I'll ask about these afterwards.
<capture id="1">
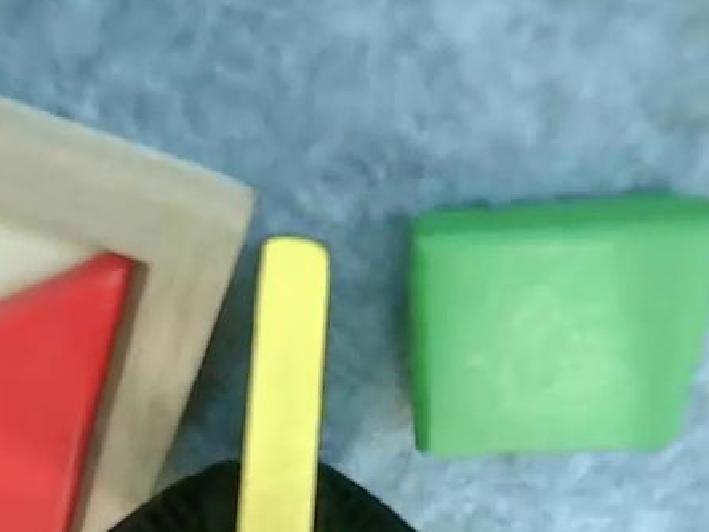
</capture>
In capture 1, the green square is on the right.
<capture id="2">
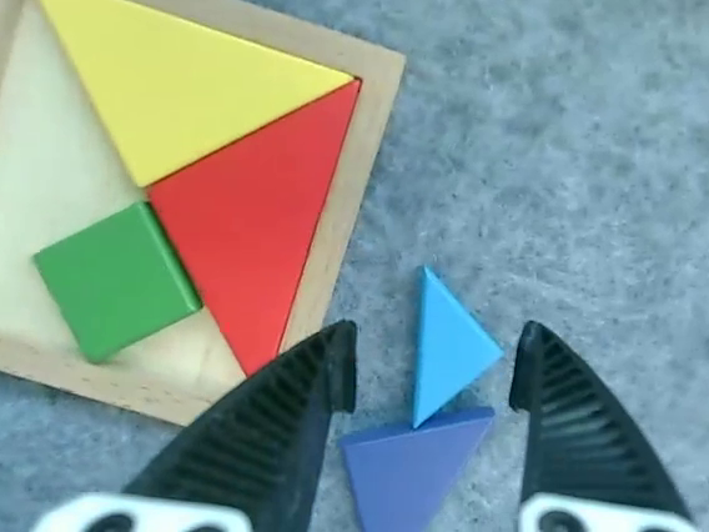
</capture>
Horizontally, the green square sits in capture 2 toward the left.
